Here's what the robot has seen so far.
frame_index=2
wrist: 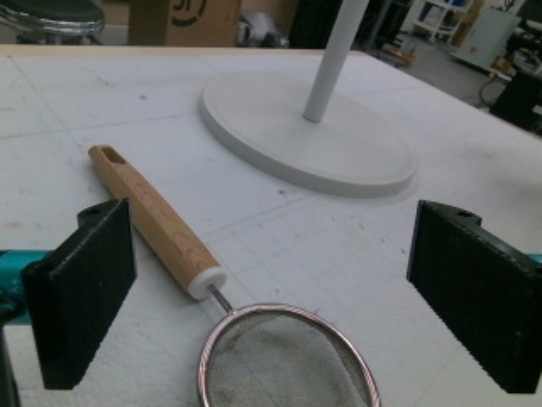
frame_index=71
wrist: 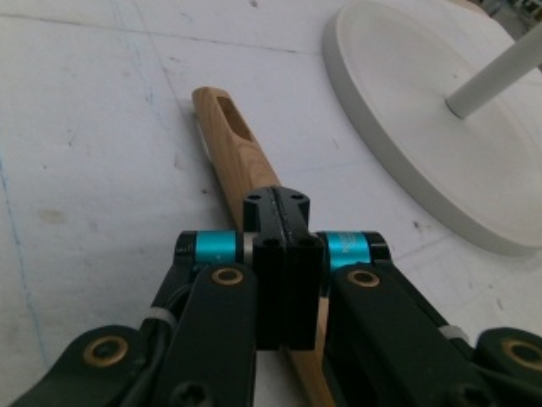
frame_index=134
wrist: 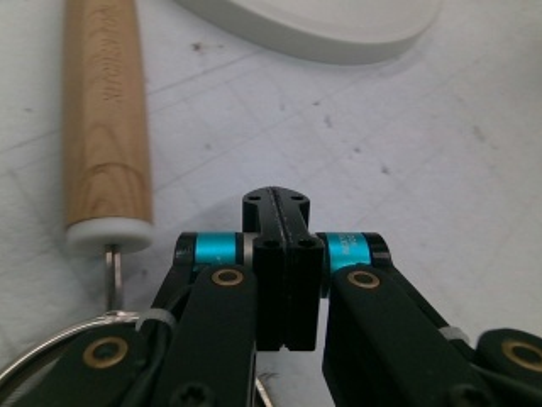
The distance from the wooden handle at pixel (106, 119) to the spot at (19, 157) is 2.8 centimetres.
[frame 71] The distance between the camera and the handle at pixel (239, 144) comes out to 12.2 centimetres.
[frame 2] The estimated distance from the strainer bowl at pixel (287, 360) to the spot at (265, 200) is 11.4 centimetres.
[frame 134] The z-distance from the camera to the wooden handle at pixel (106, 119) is 9.4 centimetres.
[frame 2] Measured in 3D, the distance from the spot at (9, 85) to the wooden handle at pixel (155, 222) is 19.7 centimetres.
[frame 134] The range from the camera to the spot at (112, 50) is 10.5 centimetres.
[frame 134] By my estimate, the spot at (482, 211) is 17.2 centimetres from the camera.
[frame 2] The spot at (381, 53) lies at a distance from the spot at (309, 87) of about 354.4 centimetres.
